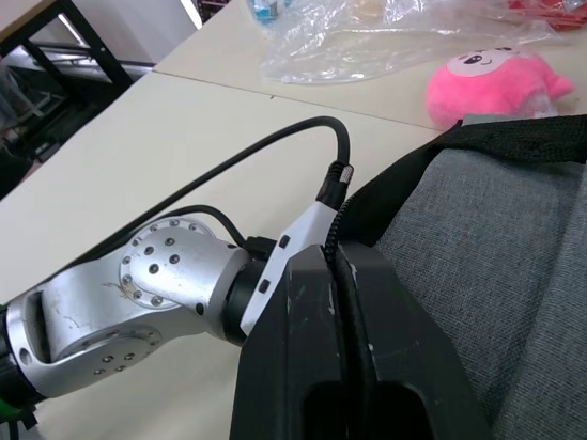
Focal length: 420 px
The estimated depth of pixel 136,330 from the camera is 218 millimeters.
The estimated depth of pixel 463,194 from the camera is 124 millimeters.
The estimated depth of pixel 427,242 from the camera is 112 millimeters.
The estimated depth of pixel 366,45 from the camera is 461 millimeters.
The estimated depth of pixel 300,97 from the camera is 486 millimeters.
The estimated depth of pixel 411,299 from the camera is 68 millimeters.
